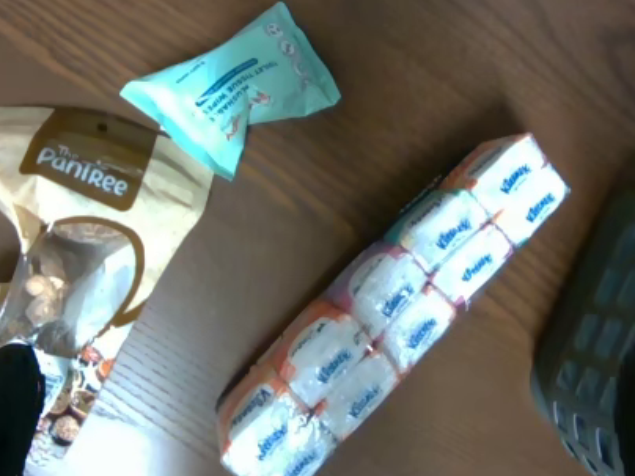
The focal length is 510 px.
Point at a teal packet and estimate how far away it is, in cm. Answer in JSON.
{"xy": [260, 82], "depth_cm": 32.6}
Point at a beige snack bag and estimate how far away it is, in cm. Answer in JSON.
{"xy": [96, 186], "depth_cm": 31.1}
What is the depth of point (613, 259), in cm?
36.4
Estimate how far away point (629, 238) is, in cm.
36.1
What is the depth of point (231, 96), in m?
0.320
